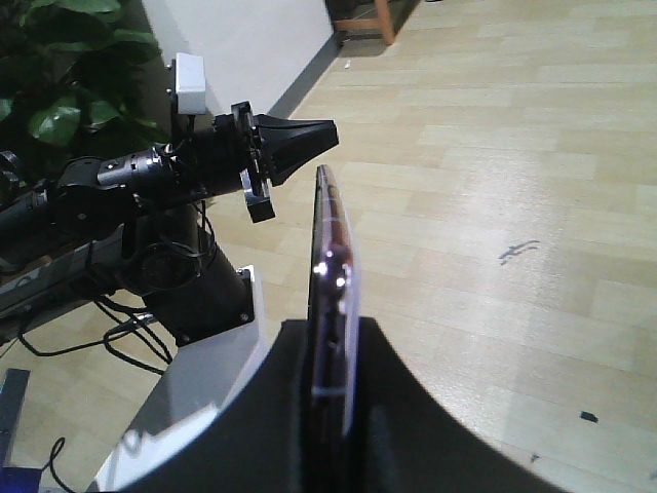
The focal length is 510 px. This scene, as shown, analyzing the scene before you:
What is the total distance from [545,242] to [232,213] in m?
1.139

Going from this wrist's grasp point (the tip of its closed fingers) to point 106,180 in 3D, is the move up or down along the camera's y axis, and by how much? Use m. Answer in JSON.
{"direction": "up", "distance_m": 0.074}

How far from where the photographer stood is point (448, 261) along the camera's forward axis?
59.82 inches

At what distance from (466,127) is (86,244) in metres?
1.694

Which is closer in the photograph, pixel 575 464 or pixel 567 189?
pixel 575 464

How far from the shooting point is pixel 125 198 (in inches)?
17.19

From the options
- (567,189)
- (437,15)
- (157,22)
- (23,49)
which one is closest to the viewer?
(23,49)

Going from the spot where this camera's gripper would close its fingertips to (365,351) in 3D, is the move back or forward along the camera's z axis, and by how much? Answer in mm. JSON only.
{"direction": "back", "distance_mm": 21}

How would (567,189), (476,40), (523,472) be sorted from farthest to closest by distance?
1. (476,40)
2. (567,189)
3. (523,472)

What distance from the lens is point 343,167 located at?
1.986m

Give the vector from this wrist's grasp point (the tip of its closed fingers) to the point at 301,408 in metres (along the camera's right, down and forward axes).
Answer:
(-0.005, 0.002, -0.028)

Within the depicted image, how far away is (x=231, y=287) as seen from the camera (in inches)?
20.90

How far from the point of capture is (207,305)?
50.6cm

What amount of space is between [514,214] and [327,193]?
1539 millimetres

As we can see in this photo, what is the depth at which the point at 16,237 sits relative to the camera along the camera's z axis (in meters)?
0.432

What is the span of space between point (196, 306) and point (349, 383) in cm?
42.9

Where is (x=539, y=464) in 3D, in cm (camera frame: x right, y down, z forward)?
(44.9, 49.2, 107.9)

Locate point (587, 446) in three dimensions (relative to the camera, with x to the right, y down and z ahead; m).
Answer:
(0.550, 0.452, 1.077)

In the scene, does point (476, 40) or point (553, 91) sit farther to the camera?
point (476, 40)

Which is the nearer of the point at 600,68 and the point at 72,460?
the point at 72,460

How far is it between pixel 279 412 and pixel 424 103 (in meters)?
2.170

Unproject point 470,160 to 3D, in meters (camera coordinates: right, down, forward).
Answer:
(0.512, -0.253, 1.803)

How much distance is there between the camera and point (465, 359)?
4.227 feet

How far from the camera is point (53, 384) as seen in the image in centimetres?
165.2

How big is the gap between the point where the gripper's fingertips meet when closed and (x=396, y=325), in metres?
1.331

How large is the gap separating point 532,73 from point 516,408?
4.689ft

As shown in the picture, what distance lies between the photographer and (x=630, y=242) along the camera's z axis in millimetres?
1385
